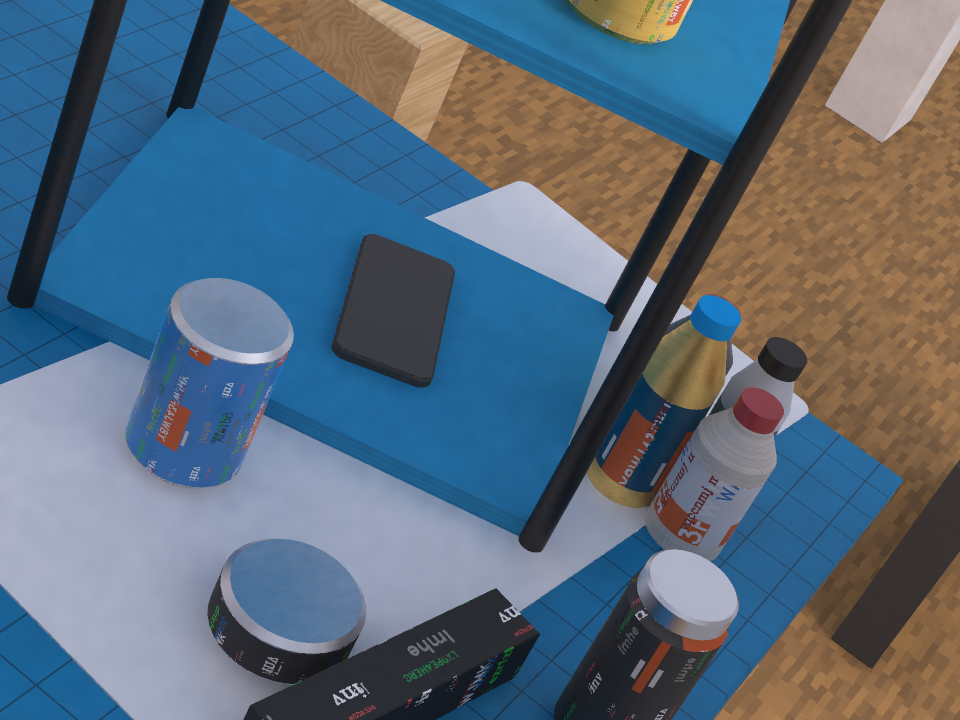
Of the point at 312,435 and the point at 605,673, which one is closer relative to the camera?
the point at 605,673

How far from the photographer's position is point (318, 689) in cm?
101.1

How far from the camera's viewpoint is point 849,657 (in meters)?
2.440

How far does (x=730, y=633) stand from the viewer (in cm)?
123.7

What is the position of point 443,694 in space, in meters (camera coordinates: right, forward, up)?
(-0.020, 1.061, -0.185)

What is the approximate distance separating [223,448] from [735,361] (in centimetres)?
49.7

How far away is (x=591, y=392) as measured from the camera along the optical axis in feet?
4.522

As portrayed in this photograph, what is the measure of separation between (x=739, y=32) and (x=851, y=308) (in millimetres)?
2005

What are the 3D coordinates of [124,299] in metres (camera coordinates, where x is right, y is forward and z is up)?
(-0.230, 1.238, 0.039)

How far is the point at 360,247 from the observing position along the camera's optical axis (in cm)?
137.0

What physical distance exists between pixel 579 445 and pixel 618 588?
115 mm

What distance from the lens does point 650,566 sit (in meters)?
1.046

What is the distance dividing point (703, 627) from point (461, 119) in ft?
7.052

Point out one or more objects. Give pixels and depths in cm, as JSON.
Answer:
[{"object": "can", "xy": [285, 610], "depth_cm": 105.3}]

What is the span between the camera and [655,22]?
1.084 meters

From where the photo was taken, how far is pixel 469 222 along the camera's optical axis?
148.9 centimetres

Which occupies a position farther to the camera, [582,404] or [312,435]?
[582,404]

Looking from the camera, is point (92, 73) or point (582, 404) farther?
point (582, 404)
